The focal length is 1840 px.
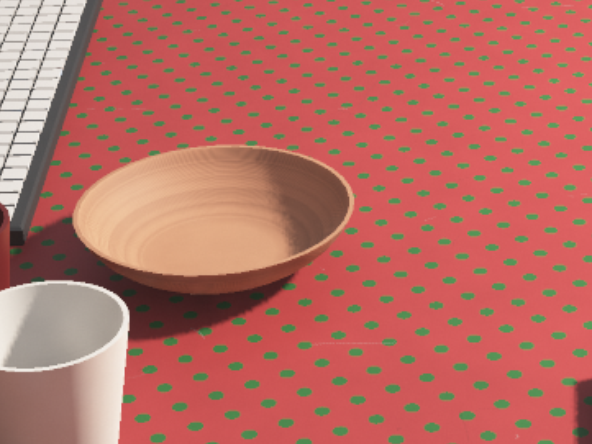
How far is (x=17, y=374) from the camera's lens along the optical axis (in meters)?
0.92

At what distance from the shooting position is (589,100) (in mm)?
1363

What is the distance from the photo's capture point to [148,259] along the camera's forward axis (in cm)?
117.3

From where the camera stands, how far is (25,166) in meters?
1.27

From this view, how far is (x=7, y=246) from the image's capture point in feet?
3.36

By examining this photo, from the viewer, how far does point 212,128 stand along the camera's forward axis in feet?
4.43

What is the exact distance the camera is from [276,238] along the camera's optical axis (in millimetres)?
1189

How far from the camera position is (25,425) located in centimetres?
94.3

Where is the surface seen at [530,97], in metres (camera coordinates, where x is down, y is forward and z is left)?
(-0.093, 1.373, -0.175)

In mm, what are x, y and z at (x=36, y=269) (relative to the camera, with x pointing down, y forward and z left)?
(30, 1177, 165)

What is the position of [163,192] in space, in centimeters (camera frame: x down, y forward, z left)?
(-2.0, 122.4, 8.8)

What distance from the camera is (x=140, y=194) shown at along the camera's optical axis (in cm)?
121.6
